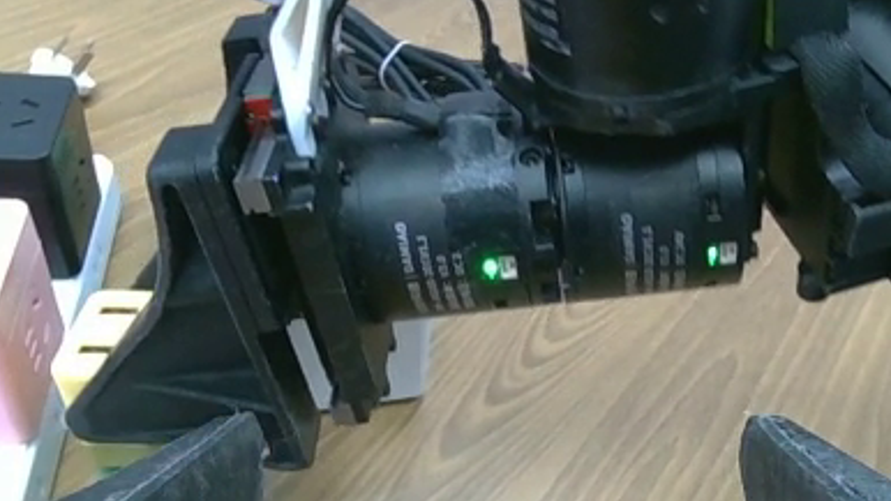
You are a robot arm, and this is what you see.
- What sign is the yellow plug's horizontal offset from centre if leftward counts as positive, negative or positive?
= positive
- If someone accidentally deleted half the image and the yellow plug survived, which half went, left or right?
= right
